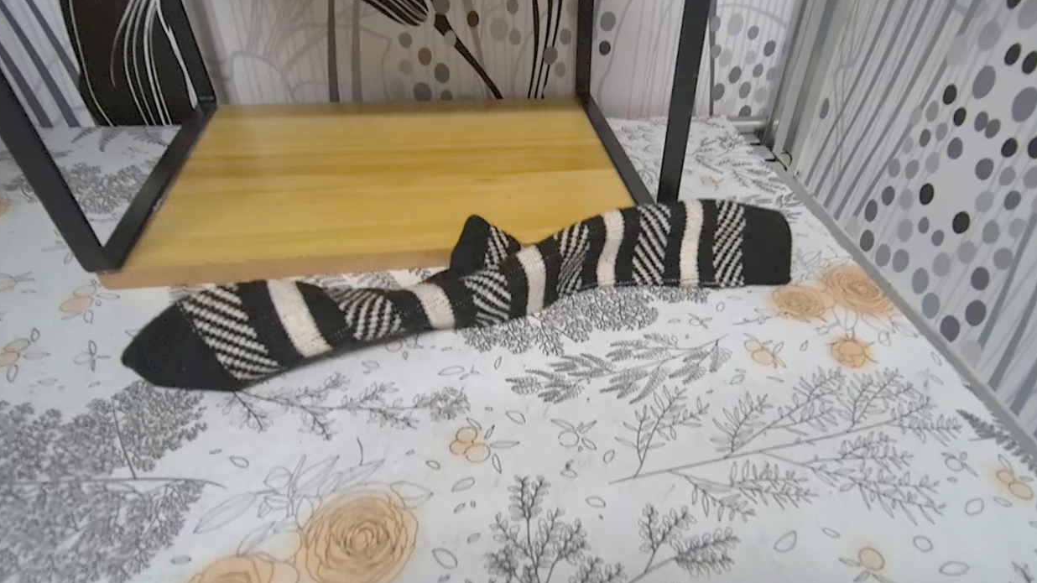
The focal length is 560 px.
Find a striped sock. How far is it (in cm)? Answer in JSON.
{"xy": [234, 334], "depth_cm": 22.8}
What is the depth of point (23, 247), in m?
0.301
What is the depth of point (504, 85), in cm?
45.7
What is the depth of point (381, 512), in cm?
20.3
